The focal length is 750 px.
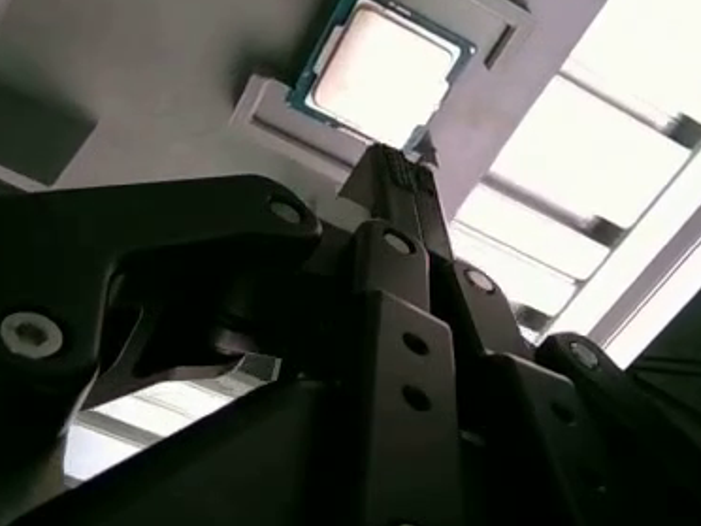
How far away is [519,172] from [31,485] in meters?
0.187

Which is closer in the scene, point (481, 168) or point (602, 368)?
point (602, 368)

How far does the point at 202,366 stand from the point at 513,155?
0.484 feet

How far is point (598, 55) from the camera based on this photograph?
211mm

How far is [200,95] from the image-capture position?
0.690ft

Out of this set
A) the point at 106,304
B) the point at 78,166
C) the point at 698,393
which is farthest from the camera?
the point at 698,393

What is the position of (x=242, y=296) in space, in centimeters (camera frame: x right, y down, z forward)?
(-1.6, 0.5, 11.0)

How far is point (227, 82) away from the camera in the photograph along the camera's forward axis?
0.208 meters

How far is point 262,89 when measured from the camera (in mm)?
198

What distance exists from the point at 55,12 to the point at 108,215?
0.420 ft

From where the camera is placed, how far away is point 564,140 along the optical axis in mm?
225

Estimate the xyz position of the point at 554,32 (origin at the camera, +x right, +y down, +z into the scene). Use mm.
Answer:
(55, -62, 201)

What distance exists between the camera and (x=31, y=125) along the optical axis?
0.657 ft

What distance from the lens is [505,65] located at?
0.639ft

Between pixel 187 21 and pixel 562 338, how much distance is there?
134 millimetres

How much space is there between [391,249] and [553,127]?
12.3 centimetres

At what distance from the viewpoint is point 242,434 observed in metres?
0.078

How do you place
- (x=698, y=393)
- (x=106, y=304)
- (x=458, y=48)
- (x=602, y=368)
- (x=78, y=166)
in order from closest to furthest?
(x=106, y=304)
(x=602, y=368)
(x=458, y=48)
(x=78, y=166)
(x=698, y=393)

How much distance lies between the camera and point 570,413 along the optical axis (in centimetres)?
9.7

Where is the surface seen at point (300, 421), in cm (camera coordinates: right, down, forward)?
(-0.6, 1.7, 8.3)

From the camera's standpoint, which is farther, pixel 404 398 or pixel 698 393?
pixel 698 393

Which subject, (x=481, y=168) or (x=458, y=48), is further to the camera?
(x=481, y=168)

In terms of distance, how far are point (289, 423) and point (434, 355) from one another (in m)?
0.022
